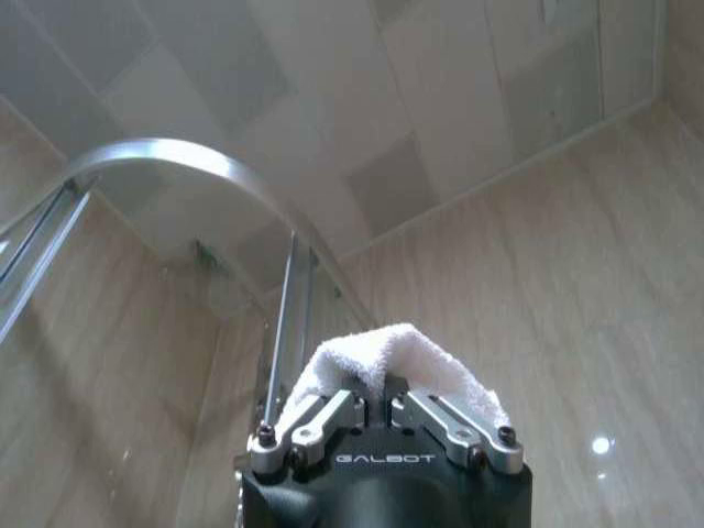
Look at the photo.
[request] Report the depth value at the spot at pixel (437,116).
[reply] 124 centimeters
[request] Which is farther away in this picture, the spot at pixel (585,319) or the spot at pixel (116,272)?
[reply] the spot at pixel (116,272)
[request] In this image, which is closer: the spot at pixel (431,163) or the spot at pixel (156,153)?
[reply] the spot at pixel (156,153)
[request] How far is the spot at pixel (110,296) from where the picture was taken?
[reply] 134 centimeters
